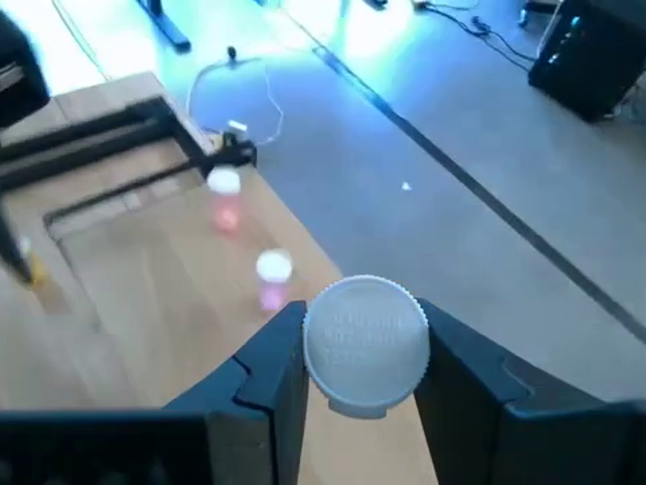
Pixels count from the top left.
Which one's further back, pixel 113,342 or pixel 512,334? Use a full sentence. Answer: Seen from the camera, of pixel 113,342 and pixel 512,334 the further one is pixel 512,334.
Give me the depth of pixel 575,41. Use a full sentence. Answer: Measured from the camera, pixel 575,41 is 2.28 meters away.
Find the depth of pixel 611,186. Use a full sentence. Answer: The depth at pixel 611,186 is 2.09 meters.
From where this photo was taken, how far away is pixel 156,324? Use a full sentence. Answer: From the viewpoint of this photo, pixel 156,324 is 0.35 meters away.
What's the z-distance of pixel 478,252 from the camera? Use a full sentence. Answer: The z-distance from the camera to pixel 478,252 is 1.72 meters.
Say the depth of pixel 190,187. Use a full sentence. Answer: The photo places pixel 190,187 at a depth of 0.43 meters.
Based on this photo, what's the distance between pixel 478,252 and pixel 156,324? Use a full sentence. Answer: A string stretched from pixel 478,252 to pixel 156,324 would measure 1.56 meters.
